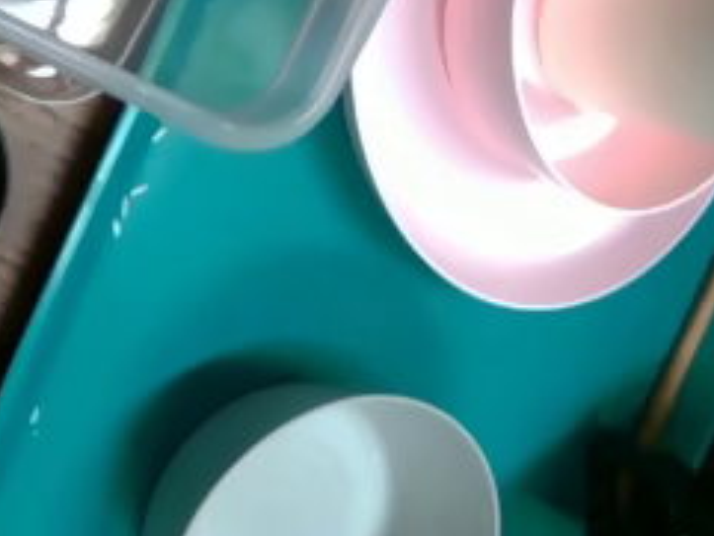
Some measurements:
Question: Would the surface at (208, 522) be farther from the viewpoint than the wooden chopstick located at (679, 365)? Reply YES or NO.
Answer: NO.

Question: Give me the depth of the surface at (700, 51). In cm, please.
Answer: Roughly 29.5 cm.

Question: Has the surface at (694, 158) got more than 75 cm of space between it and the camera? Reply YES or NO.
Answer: NO.

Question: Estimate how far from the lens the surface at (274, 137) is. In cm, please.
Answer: Roughly 18.4 cm.

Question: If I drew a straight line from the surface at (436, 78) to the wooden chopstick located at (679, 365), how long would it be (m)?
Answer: Roughly 0.185 m.

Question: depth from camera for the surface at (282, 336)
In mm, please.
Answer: Roughly 319 mm.

